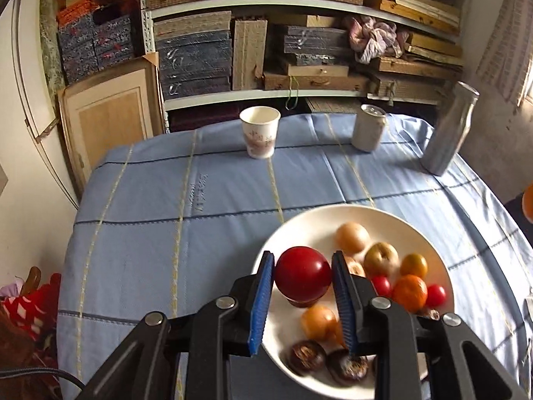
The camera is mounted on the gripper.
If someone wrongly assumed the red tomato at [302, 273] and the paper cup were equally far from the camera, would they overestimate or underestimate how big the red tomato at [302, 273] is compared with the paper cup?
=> Overestimate.
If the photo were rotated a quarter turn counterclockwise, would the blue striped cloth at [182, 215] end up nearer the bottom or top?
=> Bottom.
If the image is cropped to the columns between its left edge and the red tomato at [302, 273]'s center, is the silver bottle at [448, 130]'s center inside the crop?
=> No.
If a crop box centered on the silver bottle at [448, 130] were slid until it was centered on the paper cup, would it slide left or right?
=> Left.
